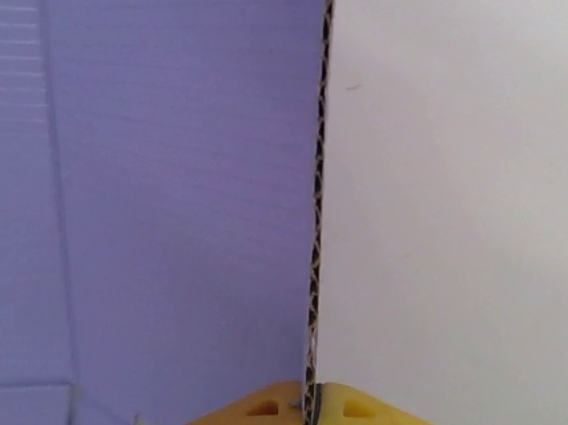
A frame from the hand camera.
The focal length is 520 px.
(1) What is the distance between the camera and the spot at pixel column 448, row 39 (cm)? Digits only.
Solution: 28.1
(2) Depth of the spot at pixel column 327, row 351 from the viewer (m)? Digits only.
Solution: 0.218
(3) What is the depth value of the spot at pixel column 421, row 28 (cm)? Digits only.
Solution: 28.0
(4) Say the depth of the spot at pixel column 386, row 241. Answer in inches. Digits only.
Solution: 9.4
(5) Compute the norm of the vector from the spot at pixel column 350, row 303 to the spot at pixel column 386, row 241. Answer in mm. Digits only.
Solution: 34
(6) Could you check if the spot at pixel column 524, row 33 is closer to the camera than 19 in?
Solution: Yes
